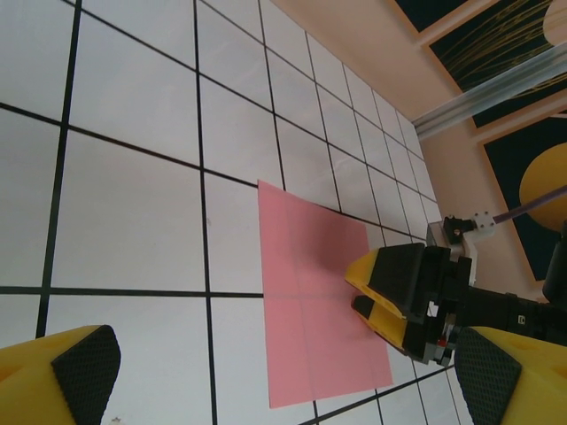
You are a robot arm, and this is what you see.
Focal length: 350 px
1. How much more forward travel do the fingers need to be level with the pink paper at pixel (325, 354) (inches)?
6.2 inches.
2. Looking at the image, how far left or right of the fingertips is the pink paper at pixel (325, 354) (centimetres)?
Right: 3.7 centimetres.
